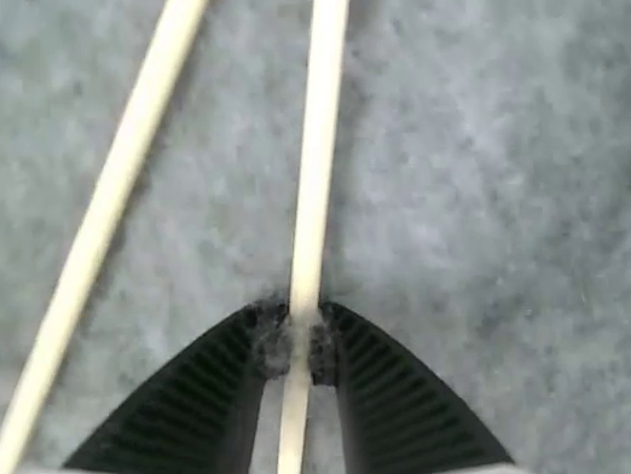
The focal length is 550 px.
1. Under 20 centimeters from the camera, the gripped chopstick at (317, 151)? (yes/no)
Yes
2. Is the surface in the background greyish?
Yes, it's mottled grey.
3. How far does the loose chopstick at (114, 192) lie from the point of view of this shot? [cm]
10.9
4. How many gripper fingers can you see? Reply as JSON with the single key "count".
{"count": 2}
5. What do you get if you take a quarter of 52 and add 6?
A quarter of 52 is 13, and adding 6 gives 19.
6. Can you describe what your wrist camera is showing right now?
Two thin, pale sticks that look like wooden chopsticks or skewers lie over a mottled grey surface. One runs down between the dark, ribbed tips of my gripper, and the other slants across the left side of the view.
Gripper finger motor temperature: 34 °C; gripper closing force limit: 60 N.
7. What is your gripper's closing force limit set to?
My gripper's closing force limit is set to 60 N.
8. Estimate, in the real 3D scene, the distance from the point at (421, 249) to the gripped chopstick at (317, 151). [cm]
3.5
